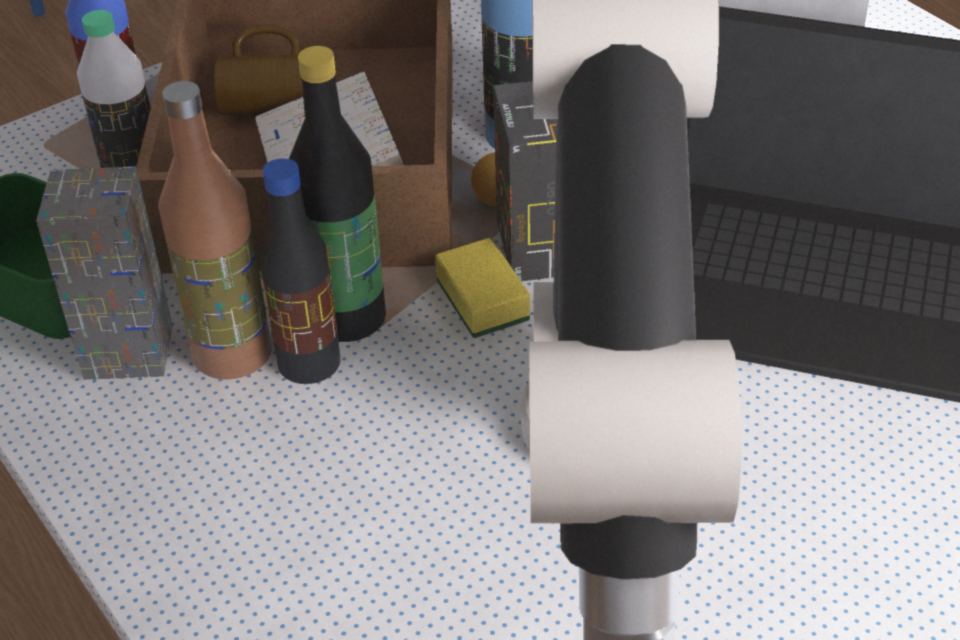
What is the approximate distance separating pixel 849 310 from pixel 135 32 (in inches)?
91.71

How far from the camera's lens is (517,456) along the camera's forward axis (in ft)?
4.448

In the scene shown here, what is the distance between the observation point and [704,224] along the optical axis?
1.557 m

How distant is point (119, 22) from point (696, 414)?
105.6 centimetres

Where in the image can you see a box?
[524, 181]

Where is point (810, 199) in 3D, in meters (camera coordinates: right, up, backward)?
(0.338, 0.123, -1.562)

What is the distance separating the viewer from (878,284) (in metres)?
1.485

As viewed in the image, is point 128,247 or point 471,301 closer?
point 128,247

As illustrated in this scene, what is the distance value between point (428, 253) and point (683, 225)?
0.678 metres

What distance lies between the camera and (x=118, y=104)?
61.24 inches

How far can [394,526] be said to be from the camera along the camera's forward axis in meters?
1.303

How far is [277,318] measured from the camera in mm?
1377

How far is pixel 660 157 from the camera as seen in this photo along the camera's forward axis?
2.882 feet

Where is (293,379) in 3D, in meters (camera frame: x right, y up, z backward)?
(-0.174, -0.056, -1.426)

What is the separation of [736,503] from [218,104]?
1043mm

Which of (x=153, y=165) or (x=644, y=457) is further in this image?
(x=153, y=165)

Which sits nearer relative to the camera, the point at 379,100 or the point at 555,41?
the point at 555,41

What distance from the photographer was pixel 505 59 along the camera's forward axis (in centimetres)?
158.4
